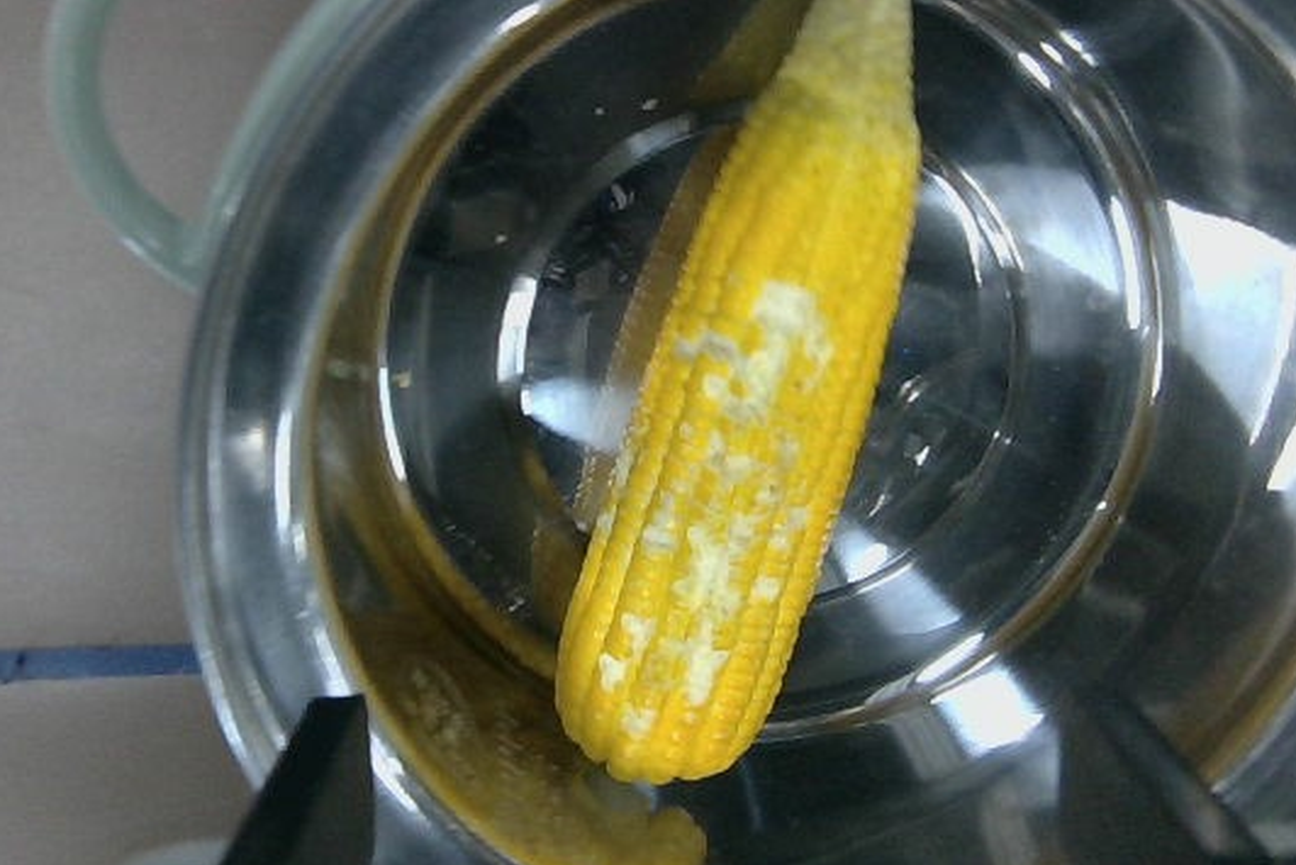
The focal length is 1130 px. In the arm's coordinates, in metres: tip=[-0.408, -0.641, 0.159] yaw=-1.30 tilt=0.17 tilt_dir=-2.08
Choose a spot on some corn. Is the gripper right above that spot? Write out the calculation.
Corn: at (712, 529)
Spot straight below the gripper: (634, 512)
Gap right in the image ≈ 0.016 m
Gap up in the image ≈ -0.002 m
Image right, in the arm's axes = (cos(yaw), sin(yaw)) = (cos(-1.30), sin(-1.30)) = (0.267, -0.964)
Image up, in the arm's axes = (-sin(yaw), cos(yaw)) = (0.964, 0.267)
Move = gap right × image right + gap up × image up = 0.016 × (0.267, -0.964) + (-0.002) × (0.964, 0.267) = (0.002, -0.016) m
Goal = tip + move = (-0.408, -0.641) + (0.002, -0.016) = (-0.406, -0.657) m
Distance to move = √(0.002² + (-0.016)²) = 0.016 m
Lined up (within 0.02 m)? 0.016 < 0.02, so yes
